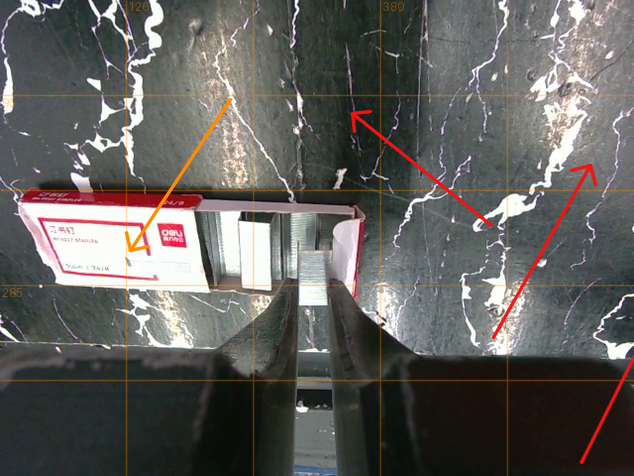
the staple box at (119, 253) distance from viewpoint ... 151 mm.
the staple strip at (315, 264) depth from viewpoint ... 144 mm.
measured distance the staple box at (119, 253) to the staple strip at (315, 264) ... 77 mm.
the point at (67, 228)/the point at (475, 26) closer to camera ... The point at (475, 26).
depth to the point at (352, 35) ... 114 mm.
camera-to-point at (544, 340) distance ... 173 mm.
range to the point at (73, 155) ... 143 mm.
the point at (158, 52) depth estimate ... 121 mm.
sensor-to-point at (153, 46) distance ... 120 mm.
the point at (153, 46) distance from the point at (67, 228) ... 76 mm.
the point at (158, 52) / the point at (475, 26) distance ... 96 mm.
